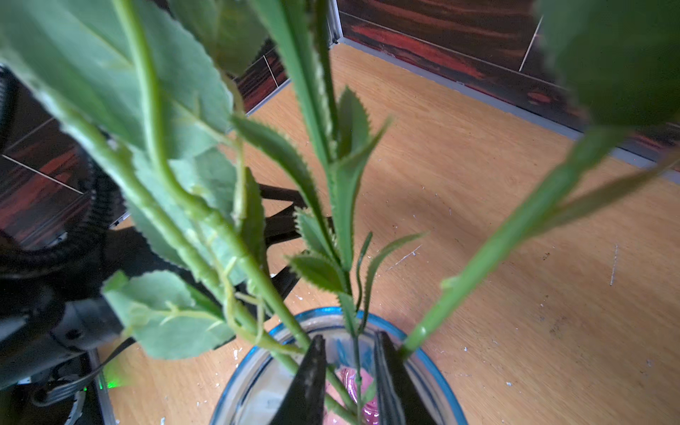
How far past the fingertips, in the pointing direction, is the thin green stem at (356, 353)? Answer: About 1.7 cm
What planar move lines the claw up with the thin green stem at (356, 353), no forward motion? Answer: 0.6 cm to the right and 2.9 cm down
